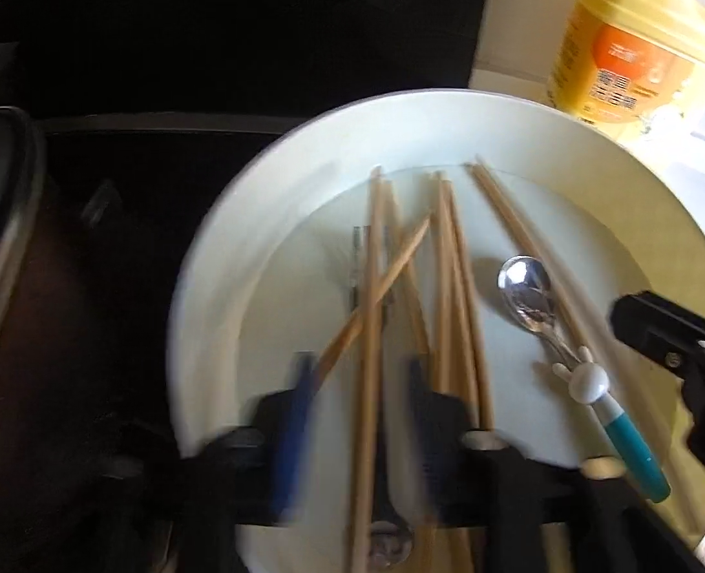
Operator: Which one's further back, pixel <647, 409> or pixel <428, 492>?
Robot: The more distant is pixel <647, 409>.
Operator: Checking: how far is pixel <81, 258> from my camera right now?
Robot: Depth: 0.122 metres.
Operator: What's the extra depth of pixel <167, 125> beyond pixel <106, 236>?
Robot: 0.119 metres, approximately.
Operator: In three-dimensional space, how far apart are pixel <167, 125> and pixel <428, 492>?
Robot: Somewhere around 0.367 metres.
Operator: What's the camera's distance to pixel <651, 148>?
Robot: Looks like 0.242 metres.
